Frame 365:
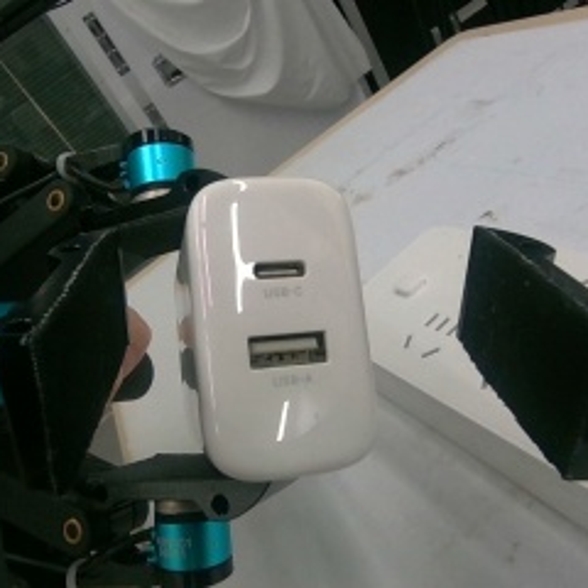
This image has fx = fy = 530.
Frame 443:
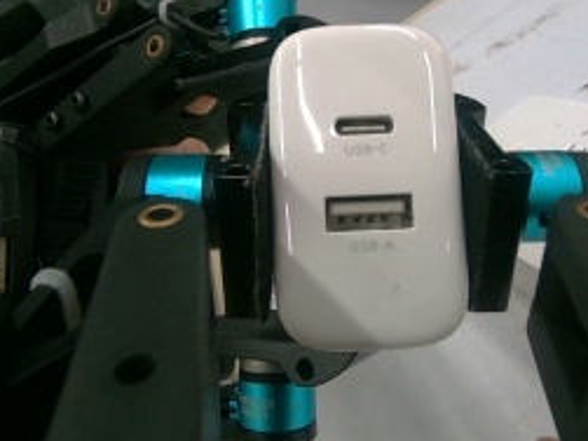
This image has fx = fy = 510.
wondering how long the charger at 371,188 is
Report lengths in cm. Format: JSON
{"value_cm": 5.3}
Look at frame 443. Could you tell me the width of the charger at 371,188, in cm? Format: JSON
{"value_cm": 3.1}
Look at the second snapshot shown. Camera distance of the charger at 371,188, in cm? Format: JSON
{"value_cm": 8.4}
